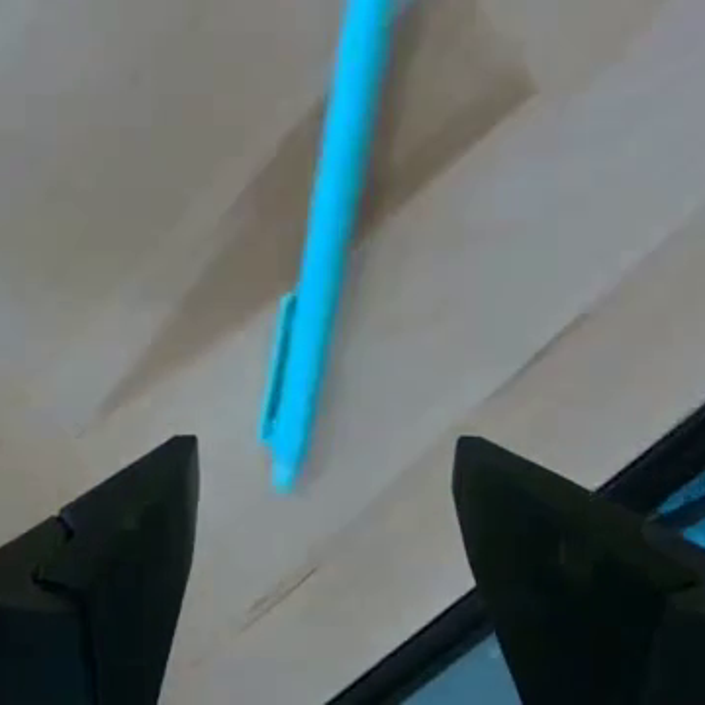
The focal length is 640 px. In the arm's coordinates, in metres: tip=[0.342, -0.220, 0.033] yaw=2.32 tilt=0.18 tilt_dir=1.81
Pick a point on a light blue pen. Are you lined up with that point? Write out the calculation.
Light blue pen: at (320, 257)
Spot straight below the gripper: (293, 355)
Gap right in the image ≈ 0.006 m
Gap up in the image ≈ 0.024 m
Image right, in the arm's axes = (cos(yaw), sin(yaw)) = (cos(2.32), sin(2.32)) = (-0.681, 0.732)
Image up, in the arm's axes = (-sin(yaw), cos(yaw)) = (-0.732, -0.681)
Move = gap right × image right + gap up × image up = 0.006 × (-0.681, 0.732) + 0.024 × (-0.732, -0.681) = (-0.022, -0.012) m
New position = tip + move = (0.342, -0.220) + (-0.022, -0.012) = (0.320, -0.232) m
Length of the move = √((-0.022)² + (-0.012)²) = 0.025 m
Lined up (within 0.02 m)? 0.025 ≥ 0.02, so no
